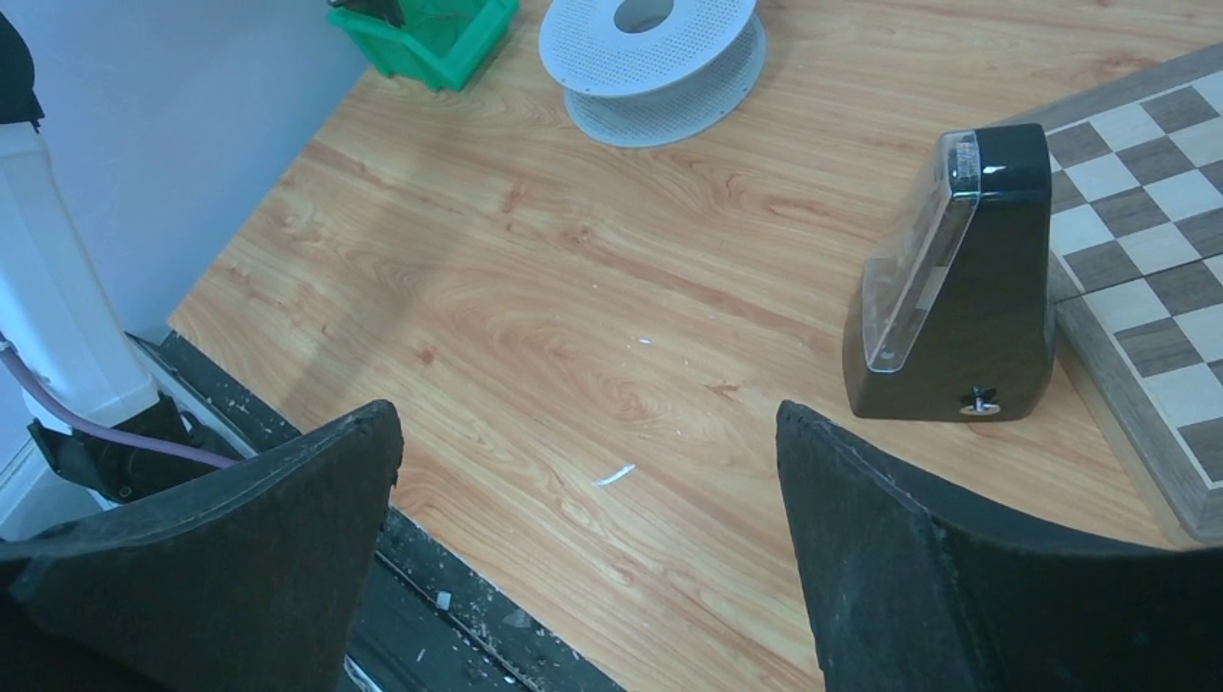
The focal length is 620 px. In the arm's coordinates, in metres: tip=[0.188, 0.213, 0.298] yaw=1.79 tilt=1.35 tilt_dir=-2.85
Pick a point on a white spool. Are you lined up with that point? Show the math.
White spool: pixel (655, 61)
Going straight down, the gripper lands at: (738, 562)
Error right in the picture ≈ -0.022 m
Error up in the picture ≈ 0.384 m
Picture right, in the arm's axes = (cos(yaw), sin(yaw)) = (cos(1.79), sin(1.79)) = (-0.217, 0.976)
Picture up, in the arm's axes = (-sin(yaw), cos(yaw)) = (-0.976, -0.217)
Move = error right × picture right + error up × picture up = -0.022 × (-0.217, 0.976) + 0.384 × (-0.976, -0.217) = (-0.370, -0.105) m
Goal = tip + move = (0.188, 0.213) + (-0.370, -0.105) = (-0.182, 0.108) m
Distance to move = √((-0.370)² + (-0.105)²) = 0.385 m
Lined up (within 0.02 m)? 0.385 ≥ 0.02, so no
